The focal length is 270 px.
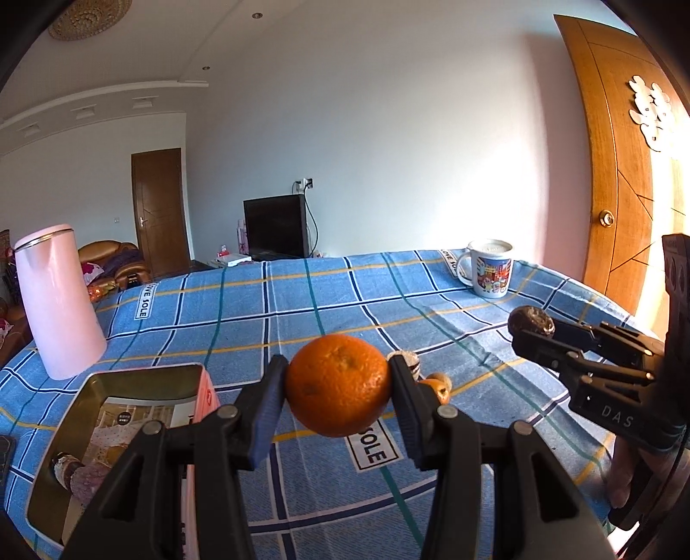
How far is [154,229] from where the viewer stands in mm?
3340

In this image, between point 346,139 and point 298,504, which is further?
point 346,139

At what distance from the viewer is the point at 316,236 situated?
1.827m

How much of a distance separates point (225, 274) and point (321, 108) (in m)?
1.565

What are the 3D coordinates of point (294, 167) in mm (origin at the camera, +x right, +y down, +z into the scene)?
(-321, -948, 1779)

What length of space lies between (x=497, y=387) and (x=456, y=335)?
0.109 m

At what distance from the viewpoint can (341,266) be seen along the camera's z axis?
1.597 ft

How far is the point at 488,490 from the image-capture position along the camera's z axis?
0.409ft

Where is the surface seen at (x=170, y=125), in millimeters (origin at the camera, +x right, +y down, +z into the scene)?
(-2694, -2743, 2968)

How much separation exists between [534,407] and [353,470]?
0.179 m

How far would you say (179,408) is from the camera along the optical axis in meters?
0.209

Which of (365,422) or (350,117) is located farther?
(350,117)

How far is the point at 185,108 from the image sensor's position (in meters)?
2.876

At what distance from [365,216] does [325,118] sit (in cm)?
74.0

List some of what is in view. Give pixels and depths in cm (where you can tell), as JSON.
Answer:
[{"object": "pink kettle", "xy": [58, 302]}, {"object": "blue checked cloth", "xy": [268, 302], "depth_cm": 41.9}, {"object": "open tin box", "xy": [65, 431]}]

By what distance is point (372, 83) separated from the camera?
1149 millimetres

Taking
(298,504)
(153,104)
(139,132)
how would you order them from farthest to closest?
(139,132)
(153,104)
(298,504)

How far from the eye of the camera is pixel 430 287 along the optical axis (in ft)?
1.572
